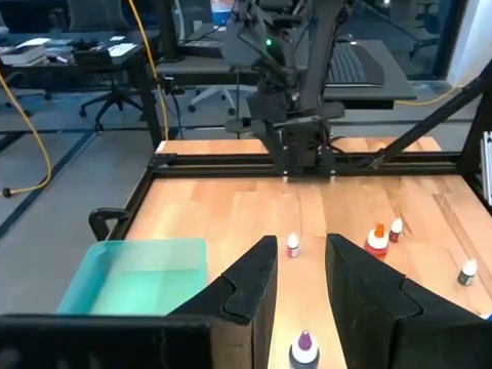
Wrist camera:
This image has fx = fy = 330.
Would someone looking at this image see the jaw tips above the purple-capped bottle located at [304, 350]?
Yes.
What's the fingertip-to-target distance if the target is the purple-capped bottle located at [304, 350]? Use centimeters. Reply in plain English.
The gap from the gripper tips to the purple-capped bottle located at [304, 350] is around 29.1 centimeters.
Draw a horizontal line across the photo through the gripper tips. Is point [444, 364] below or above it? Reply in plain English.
In the photo, point [444, 364] is below the gripper tips.
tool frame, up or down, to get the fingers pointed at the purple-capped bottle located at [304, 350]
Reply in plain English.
For pointing at the purple-capped bottle located at [304, 350], the required vertical shift in the gripper's frame is down.
